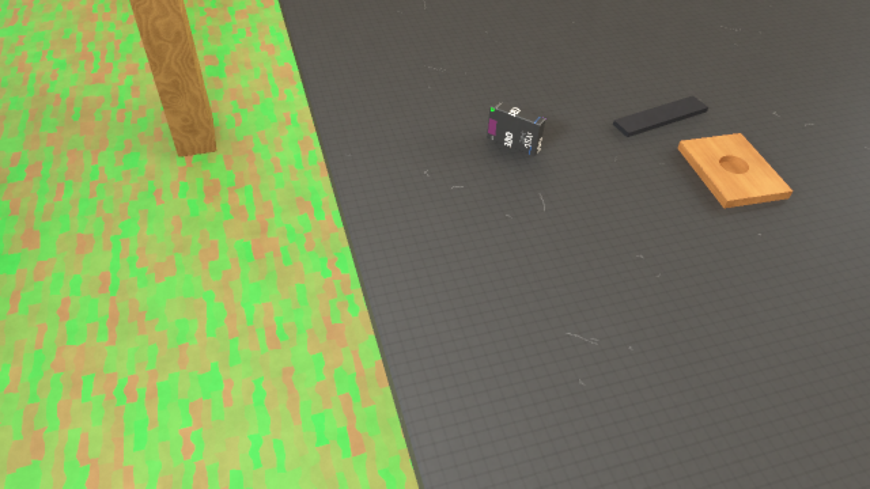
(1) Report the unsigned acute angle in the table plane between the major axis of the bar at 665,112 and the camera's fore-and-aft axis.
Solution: 61°
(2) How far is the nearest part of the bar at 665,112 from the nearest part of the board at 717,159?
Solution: 35 mm
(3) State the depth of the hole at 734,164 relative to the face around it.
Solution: 7 mm
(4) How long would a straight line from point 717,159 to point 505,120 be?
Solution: 203 mm
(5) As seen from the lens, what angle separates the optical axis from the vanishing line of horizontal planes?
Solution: 46°
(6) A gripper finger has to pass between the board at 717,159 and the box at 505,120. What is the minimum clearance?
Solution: 136 mm
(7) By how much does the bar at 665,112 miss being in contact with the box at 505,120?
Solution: 91 mm
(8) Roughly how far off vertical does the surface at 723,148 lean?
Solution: 89°
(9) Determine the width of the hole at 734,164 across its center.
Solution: 27 mm
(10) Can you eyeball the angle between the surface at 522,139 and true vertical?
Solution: 0°
